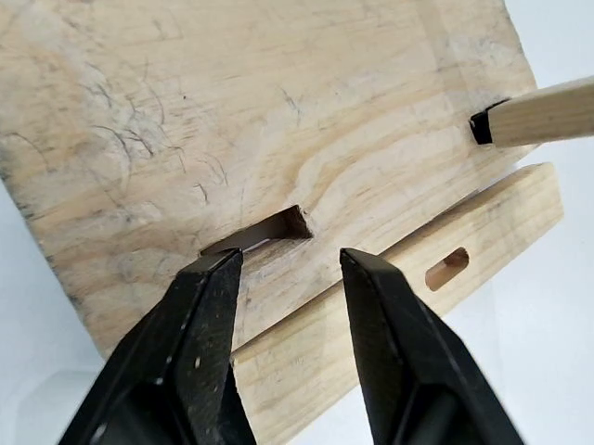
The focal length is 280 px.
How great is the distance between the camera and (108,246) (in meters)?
0.090

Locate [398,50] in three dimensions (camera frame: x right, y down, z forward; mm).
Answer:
(49, -88, 131)

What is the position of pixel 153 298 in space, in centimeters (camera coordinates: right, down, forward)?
(-4.6, 1.9, 9.4)

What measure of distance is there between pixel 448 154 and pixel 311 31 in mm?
87

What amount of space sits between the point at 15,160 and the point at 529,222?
23.2 centimetres

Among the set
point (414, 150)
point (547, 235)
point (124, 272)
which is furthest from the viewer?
point (547, 235)

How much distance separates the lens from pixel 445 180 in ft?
0.468

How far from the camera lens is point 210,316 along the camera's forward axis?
69 mm

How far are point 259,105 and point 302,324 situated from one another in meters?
0.086

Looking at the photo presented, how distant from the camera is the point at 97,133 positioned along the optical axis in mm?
89

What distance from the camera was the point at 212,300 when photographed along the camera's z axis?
7.1 centimetres

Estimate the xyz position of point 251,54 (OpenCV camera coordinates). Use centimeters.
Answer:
(-1.5, -7.0, 10.7)

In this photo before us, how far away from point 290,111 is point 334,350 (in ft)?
0.322

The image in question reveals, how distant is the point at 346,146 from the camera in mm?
121

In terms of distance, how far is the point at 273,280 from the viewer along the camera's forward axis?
10.9 centimetres

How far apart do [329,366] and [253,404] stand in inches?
1.27

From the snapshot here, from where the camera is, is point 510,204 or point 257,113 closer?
point 257,113

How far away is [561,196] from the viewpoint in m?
0.195

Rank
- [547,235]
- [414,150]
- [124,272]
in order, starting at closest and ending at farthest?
[124,272]
[414,150]
[547,235]

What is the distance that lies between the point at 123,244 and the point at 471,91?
17.7cm

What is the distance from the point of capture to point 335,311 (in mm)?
116

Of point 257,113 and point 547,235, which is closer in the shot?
point 257,113

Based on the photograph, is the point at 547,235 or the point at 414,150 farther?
the point at 547,235
